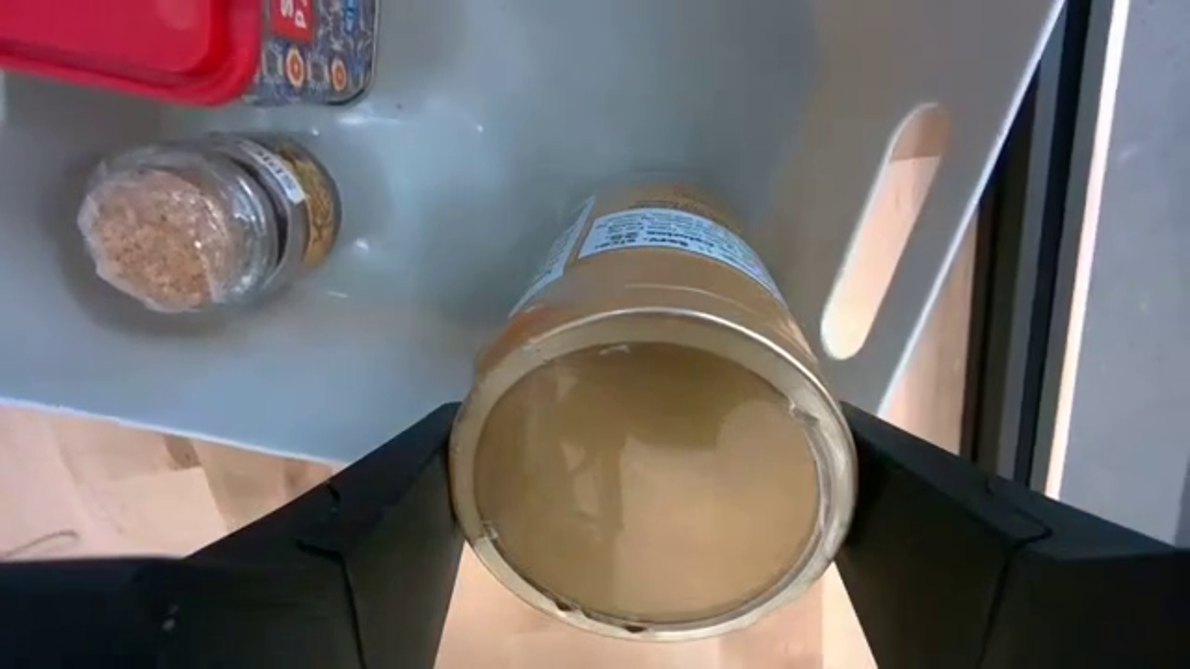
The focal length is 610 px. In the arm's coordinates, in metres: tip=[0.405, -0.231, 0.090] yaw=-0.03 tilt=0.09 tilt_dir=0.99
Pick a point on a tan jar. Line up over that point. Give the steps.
Tan jar: pixel (640, 485)
Where the gripper would land: (650, 432)
Offset right in the image ≈ -0.004 m
Offset up in the image ≈ 0.002 m
Image right, in the arm's axes = (cos(yaw), sin(yaw)) = (cos(-0.03), sin(-0.03)) = (1.000, -0.030)
Image up, in the arm's axes = (-sin(yaw), cos(yaw)) = (0.030, 1.000)
Move = offset right × image right + offset up × image up = -0.004 × (1.000, -0.030) + 0.002 × (0.030, 1.000) = (-0.004, 0.002) m
Target = tip + move = (0.405, -0.231) + (-0.004, 0.002) = (0.401, -0.229) m
Distance to move = √((-0.004)² + 0.002²) = 0.004 m
Lined up before moving (within 0.02 m)? 0.004 < 0.02, so yes
